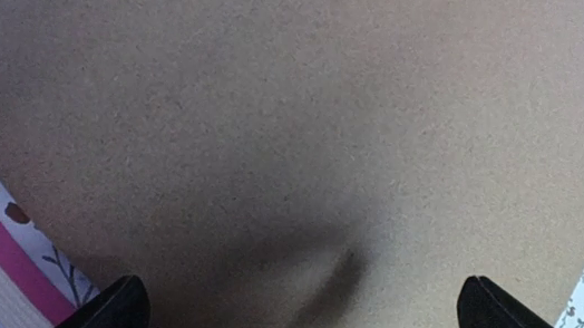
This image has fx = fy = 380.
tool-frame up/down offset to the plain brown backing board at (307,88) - Up by 0.04 meters.
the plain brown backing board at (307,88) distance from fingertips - 0.07 meters.
